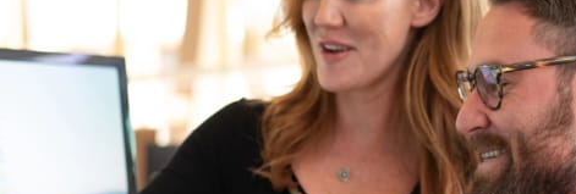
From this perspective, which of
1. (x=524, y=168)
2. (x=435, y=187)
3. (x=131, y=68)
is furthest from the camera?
(x=131, y=68)

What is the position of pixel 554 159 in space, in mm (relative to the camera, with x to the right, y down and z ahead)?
(312, 73, 1466)

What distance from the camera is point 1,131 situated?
1.94 metres

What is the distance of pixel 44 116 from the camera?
2.02 meters

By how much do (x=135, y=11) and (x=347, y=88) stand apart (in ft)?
31.9

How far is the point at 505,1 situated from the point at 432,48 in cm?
41

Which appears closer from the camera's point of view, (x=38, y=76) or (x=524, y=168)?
(x=524, y=168)

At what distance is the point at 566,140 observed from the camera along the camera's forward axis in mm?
1465

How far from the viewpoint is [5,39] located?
11.6 metres

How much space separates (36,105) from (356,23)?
54 centimetres

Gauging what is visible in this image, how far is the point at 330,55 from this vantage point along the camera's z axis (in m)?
1.87

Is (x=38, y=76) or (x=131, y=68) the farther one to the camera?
(x=131, y=68)

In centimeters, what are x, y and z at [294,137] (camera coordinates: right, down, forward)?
(1, 6, 195)

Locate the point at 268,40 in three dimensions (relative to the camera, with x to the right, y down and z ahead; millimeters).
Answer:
(-32, -92, 2077)

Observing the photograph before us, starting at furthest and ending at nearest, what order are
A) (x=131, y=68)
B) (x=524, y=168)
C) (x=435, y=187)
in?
(x=131, y=68), (x=435, y=187), (x=524, y=168)

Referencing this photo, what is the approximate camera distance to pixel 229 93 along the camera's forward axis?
11161 millimetres

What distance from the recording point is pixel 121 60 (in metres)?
2.14

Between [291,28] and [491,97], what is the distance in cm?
60

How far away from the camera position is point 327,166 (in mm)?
1950

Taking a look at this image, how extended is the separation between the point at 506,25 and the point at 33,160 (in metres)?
0.84

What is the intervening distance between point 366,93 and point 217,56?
929cm

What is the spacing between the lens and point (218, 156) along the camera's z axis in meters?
1.94
